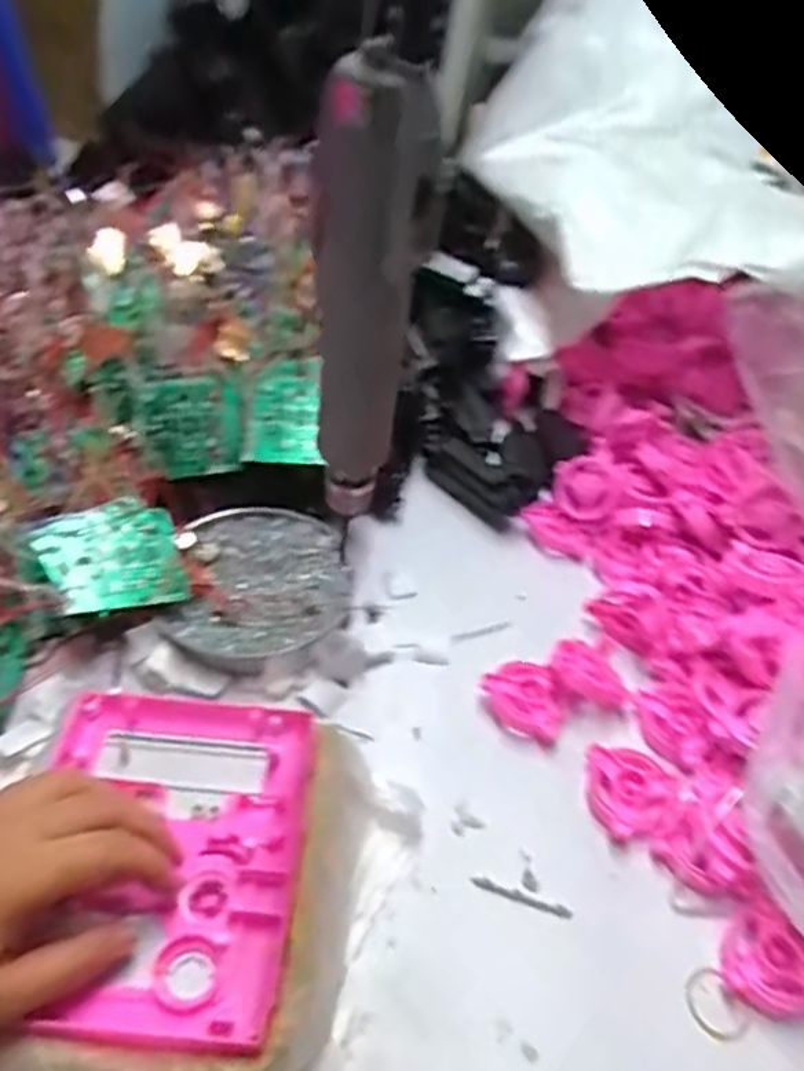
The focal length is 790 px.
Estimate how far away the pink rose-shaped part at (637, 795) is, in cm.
45.8
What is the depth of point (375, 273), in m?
0.299
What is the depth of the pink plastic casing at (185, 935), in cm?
38.9
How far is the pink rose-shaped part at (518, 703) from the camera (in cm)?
49.9
